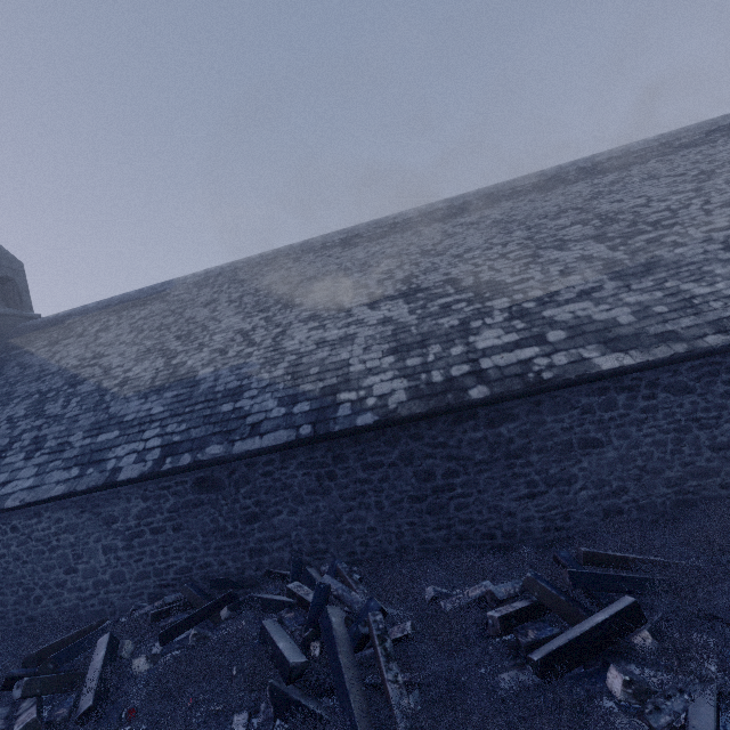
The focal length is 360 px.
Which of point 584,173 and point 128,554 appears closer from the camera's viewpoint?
point 128,554

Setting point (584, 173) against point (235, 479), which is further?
point (584, 173)

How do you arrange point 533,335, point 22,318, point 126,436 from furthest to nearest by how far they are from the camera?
1. point 22,318
2. point 126,436
3. point 533,335

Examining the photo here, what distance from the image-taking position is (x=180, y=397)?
8547 mm

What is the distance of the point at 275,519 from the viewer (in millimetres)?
6930

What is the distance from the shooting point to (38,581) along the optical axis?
25.0ft

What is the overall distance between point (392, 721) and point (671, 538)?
15.3ft

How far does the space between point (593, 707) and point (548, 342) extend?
5.10m

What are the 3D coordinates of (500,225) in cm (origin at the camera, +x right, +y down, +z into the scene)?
(402, -415, 1085)

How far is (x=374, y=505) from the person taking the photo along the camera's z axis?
6.68m

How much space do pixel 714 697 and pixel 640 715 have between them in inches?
26.7

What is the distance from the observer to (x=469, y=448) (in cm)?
645

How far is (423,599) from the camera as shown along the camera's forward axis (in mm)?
5480

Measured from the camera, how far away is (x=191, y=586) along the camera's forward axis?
6.88 m

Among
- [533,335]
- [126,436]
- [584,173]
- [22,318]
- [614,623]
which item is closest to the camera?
[614,623]

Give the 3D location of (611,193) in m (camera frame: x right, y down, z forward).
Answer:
(7.07, -4.91, 10.45)

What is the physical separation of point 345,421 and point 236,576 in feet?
12.2

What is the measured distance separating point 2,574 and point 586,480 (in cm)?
1180

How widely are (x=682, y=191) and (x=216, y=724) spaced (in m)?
14.1

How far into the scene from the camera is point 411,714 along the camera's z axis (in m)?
3.54

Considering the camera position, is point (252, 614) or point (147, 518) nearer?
point (252, 614)

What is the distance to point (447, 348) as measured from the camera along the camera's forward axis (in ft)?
24.1

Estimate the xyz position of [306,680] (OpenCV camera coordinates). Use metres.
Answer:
(-0.74, 3.95, 4.57)
